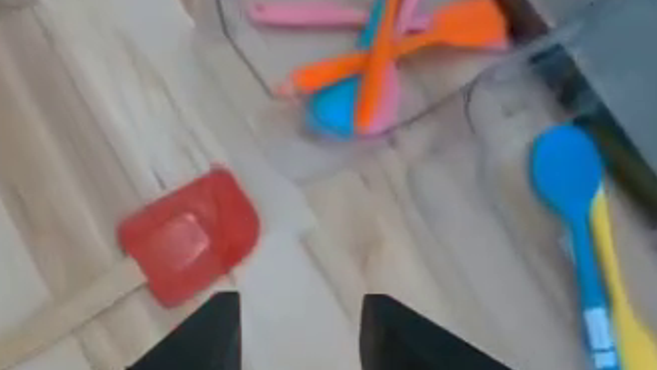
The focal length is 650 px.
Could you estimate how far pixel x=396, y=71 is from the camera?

The depth is 491 millimeters.

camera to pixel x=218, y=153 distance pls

438 millimeters.

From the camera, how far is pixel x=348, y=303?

The camera is 429 millimeters from pixel x=348, y=303.

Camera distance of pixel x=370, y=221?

I'd say 454 millimeters.

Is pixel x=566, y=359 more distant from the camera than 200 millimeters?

yes

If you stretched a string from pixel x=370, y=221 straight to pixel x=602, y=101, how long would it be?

It's about 214 millimeters.

